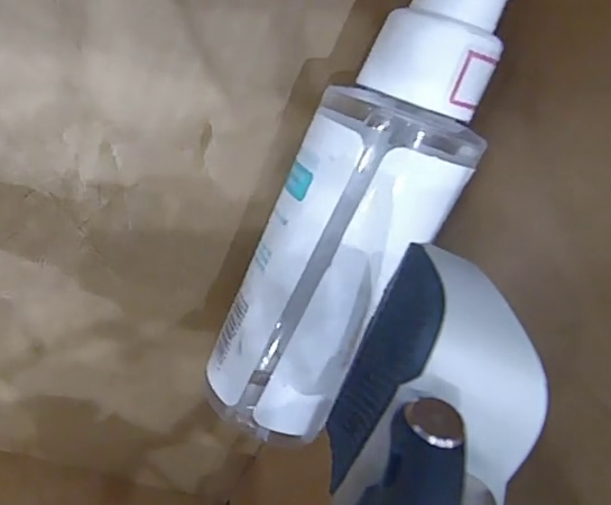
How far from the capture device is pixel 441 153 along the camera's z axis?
0.133m

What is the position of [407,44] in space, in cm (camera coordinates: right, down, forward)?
(2.3, -4.6, 13.0)

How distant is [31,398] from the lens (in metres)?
0.182

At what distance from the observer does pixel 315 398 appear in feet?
0.505

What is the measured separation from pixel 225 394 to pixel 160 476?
0.079 metres

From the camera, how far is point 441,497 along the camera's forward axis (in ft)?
0.248

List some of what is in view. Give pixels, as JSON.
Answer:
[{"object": "clear spray bottle", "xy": [341, 242]}]

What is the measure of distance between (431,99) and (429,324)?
58 mm

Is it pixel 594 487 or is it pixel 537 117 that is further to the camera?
pixel 537 117

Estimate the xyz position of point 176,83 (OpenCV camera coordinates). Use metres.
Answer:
(-0.035, -0.045, 0.145)

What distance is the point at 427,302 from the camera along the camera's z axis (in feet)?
0.328

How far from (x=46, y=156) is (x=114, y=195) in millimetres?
23

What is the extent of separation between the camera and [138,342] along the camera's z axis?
180mm

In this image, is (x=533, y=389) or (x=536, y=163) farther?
(x=536, y=163)

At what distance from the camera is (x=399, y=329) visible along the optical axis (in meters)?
0.102

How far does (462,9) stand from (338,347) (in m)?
0.085

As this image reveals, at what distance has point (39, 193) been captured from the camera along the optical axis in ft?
0.487

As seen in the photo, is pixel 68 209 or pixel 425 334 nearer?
pixel 425 334
